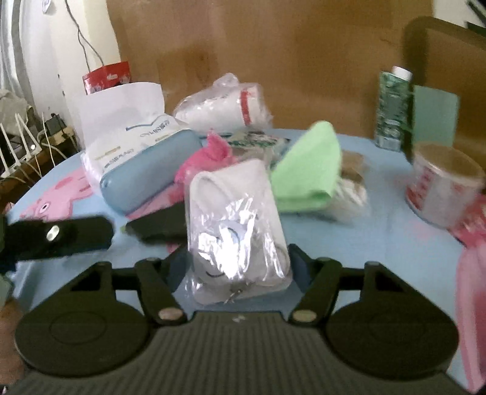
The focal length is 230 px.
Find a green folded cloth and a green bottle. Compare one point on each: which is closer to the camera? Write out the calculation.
Green folded cloth: pixel (310, 170), depth ≈ 17.0 cm
Green bottle: pixel (392, 109), depth ≈ 25.7 cm
Depths: 17.0 < 25.7
Closer to the camera: green folded cloth
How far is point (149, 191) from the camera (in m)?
0.239
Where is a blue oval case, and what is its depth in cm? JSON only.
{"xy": [149, 173], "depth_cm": 23.7}
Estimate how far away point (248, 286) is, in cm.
11.0
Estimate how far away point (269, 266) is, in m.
0.112
